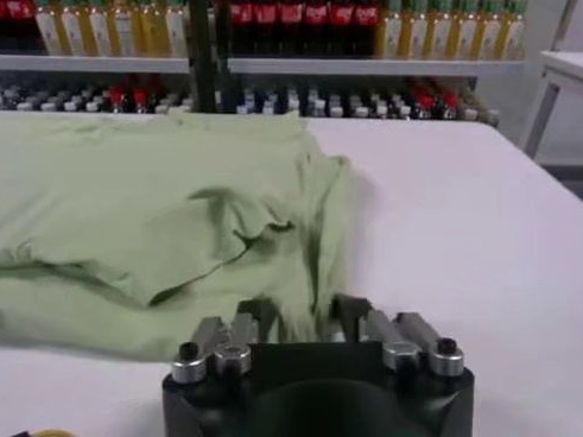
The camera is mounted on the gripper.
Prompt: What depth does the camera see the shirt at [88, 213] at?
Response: about 12.3 inches

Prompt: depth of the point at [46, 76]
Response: about 55.5 inches

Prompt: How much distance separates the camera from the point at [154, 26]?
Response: about 44.6 inches

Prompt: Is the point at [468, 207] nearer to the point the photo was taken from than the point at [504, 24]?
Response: yes

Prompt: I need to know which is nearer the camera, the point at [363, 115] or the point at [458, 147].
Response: the point at [458, 147]

